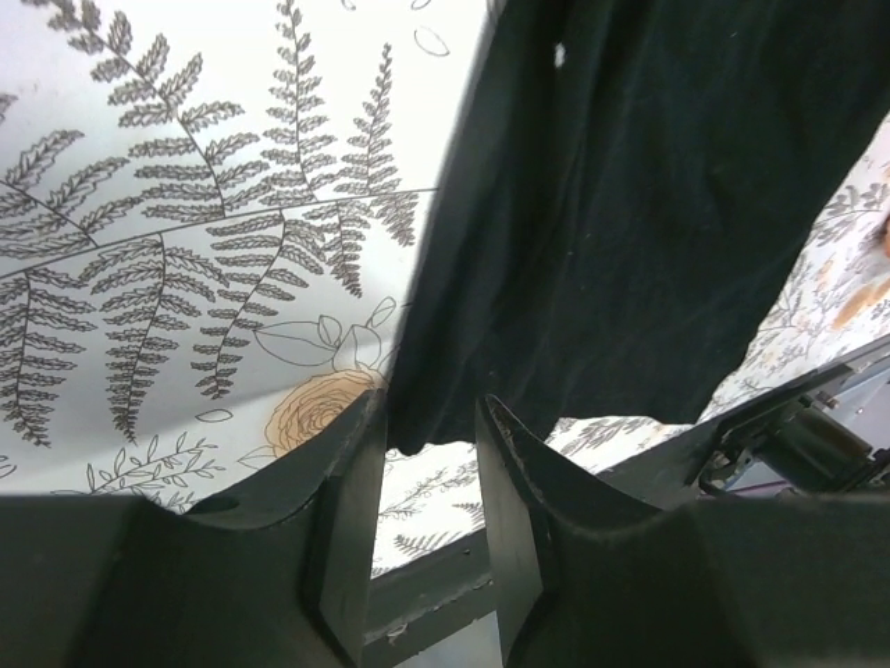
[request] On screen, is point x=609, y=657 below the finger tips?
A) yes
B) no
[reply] A
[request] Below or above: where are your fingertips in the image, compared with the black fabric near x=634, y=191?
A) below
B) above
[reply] A
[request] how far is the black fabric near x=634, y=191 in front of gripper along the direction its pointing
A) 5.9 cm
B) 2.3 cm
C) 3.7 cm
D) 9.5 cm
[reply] A
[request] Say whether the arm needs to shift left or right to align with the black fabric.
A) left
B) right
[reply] B
